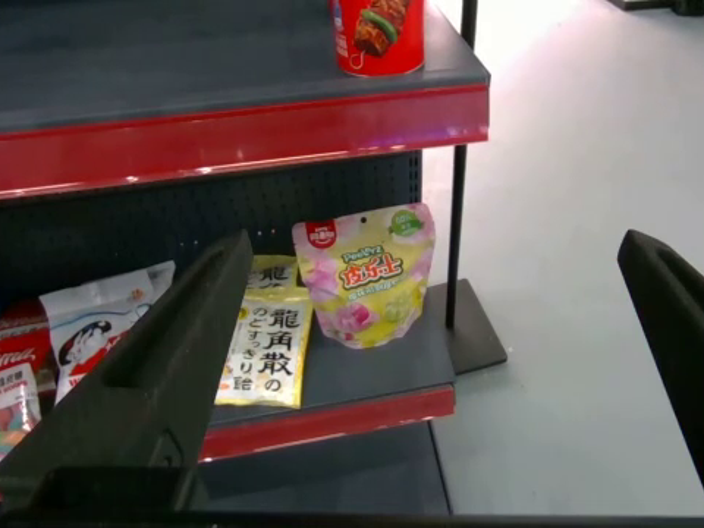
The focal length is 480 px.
> Does the spot at pixel (622, 319) sit beyond the 1000 millimetres mark from the camera? Yes or no?
yes
> Order the spot at pixel (123, 148) and the spot at pixel (346, 377) by distance to the camera: which is closest?
the spot at pixel (123, 148)
> How far off is the spot at pixel (99, 162) from the spot at pixel (622, 319) in millimeters? A rough figure will do. Write numbers in words.
one thousand three hundred ninety-four millimetres
